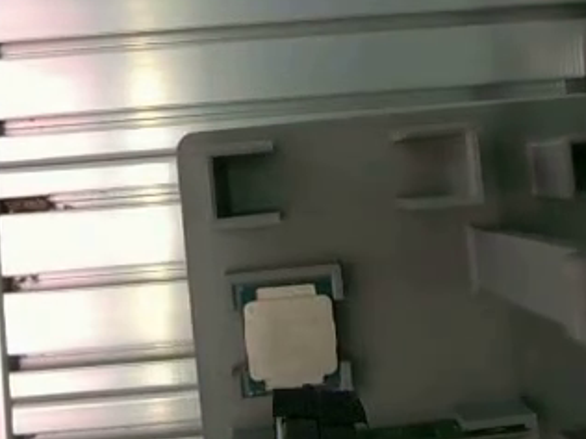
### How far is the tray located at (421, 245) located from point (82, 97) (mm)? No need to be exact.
Approx. 187 millimeters.

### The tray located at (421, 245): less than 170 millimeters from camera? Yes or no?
No.

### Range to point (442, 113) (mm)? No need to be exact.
Approx. 371 millimeters.

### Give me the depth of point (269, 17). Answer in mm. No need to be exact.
Approx. 367 millimeters.

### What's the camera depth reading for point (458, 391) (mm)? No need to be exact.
Approx. 379 millimeters.

